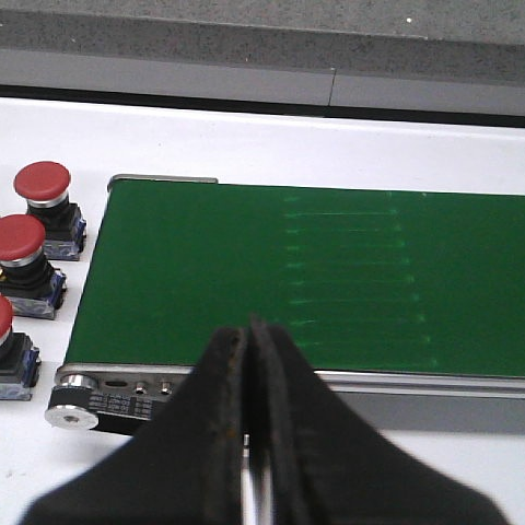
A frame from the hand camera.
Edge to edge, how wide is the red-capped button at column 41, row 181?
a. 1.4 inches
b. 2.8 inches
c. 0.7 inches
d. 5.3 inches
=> a
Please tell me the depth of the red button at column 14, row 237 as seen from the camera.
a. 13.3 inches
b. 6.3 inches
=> a
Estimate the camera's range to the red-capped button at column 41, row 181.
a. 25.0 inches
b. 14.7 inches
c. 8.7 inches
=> b
